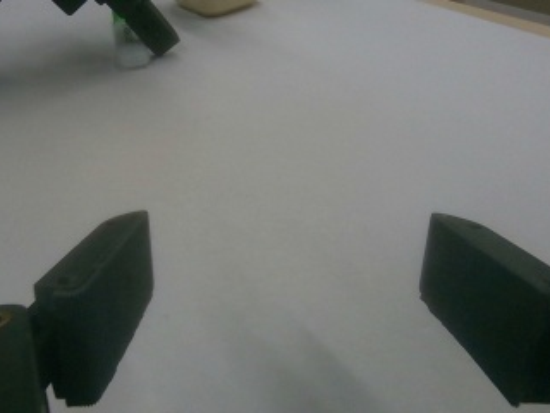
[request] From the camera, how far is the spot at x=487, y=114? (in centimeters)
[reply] It's roughly 27.1 cm from the lens.
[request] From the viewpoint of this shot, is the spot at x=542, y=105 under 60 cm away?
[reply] yes
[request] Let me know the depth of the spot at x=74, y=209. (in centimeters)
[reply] Looks like 19.5 cm.
